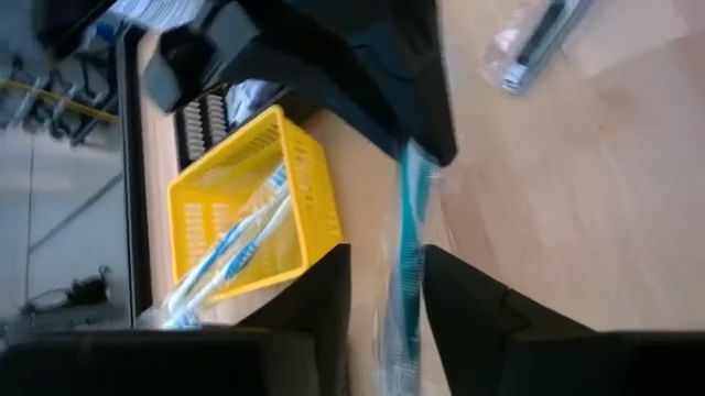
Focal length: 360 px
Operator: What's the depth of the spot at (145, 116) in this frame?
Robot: around 47.5 cm
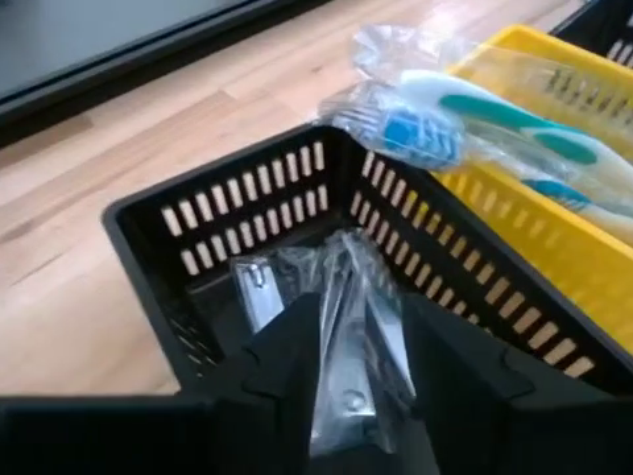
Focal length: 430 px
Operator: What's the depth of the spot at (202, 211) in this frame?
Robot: around 17.0 cm
